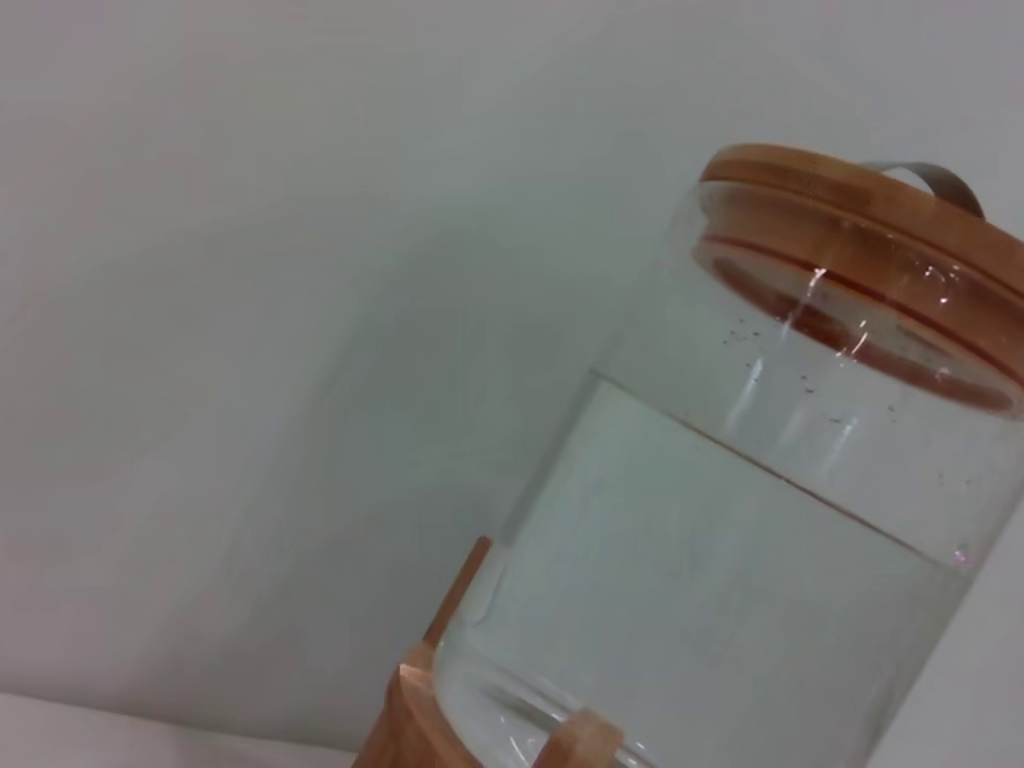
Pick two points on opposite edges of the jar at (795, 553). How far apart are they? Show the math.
Physical size ≈ 12.9 cm
Edges: (575, 421), (937, 639)
Apparent size = √((937 − 575)² + (639 − 421)²) = 423 px
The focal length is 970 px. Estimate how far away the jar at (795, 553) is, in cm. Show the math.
Distance = focal length × physical size ÷ apparent size = 970 × 12.9 ÷ 423 = 29.6 cm
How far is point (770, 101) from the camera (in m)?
0.454
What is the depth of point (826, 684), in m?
0.292
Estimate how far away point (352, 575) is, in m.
0.446
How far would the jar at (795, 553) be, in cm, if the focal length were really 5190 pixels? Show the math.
Distance = focal length × physical size ÷ apparent size = 5190 × 12.9 ÷ 423 = 158.3 cm
